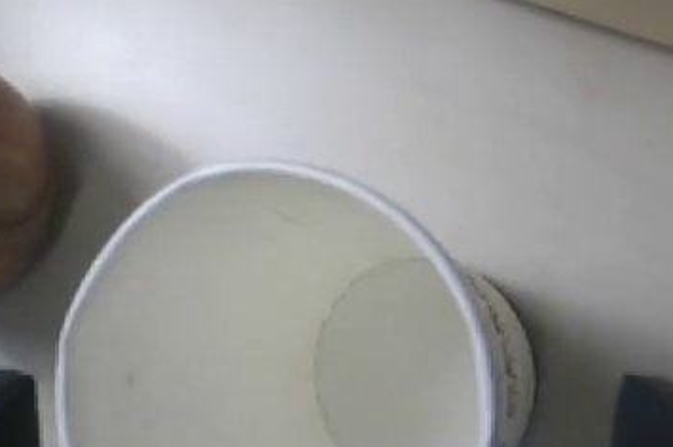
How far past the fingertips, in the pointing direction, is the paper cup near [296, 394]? ~9 centimetres
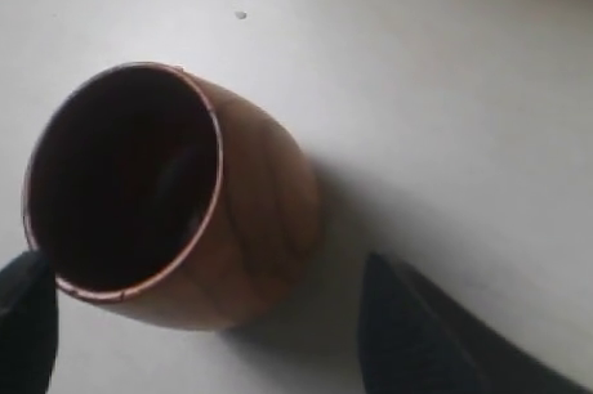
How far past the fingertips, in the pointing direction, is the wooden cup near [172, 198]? ~11 centimetres
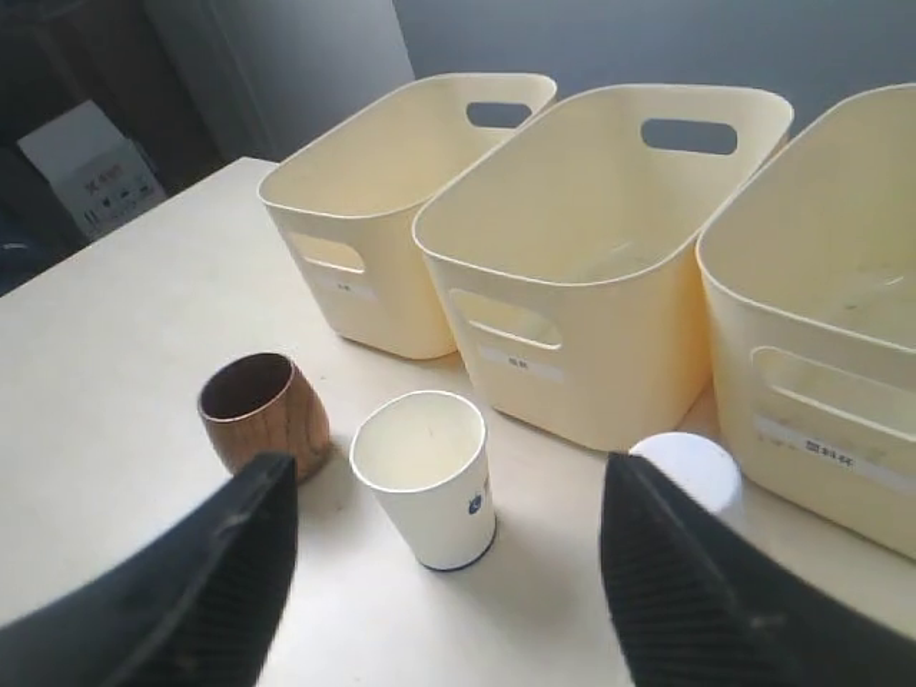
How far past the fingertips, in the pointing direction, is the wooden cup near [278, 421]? ~30 centimetres
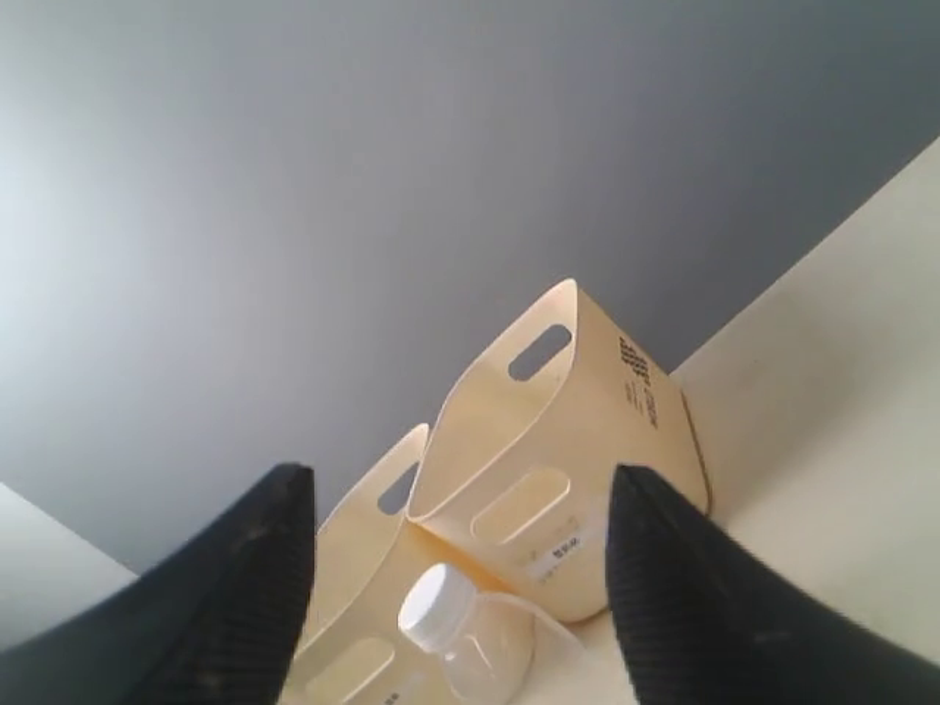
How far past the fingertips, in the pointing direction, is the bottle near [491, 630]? ~18 centimetres
